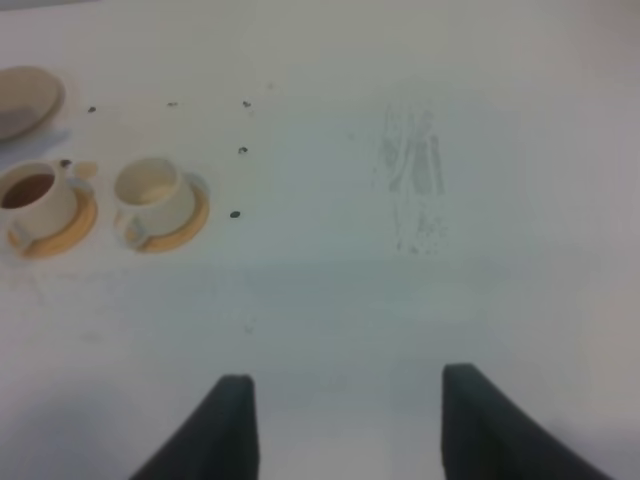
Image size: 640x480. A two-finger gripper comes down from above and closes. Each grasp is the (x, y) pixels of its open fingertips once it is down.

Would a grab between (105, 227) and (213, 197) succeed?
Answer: Yes

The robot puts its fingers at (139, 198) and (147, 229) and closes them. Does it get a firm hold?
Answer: No

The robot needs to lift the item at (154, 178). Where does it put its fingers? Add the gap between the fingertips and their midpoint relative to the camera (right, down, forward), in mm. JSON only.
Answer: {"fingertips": [[108, 230], [204, 187]], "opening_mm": 79, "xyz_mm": [-125, -28, 470]}

